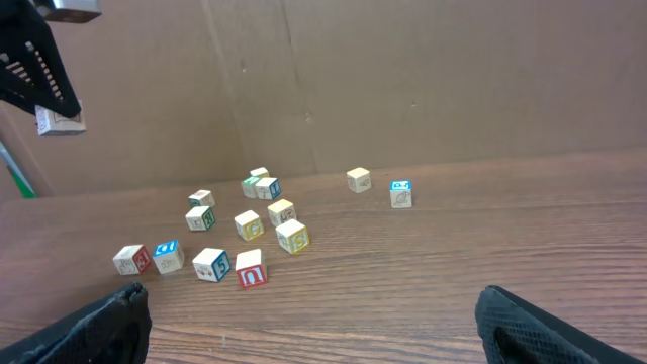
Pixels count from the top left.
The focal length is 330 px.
Prompt: Measure the sideways offset of the red-lettered cube from the jaws.
Response: Roughly 8.3 centimetres left.

Prompt: How far does the TCP still need to travel forward to reach the level of the red-lettered cube?
Response: The red-lettered cube: 22.7 centimetres.

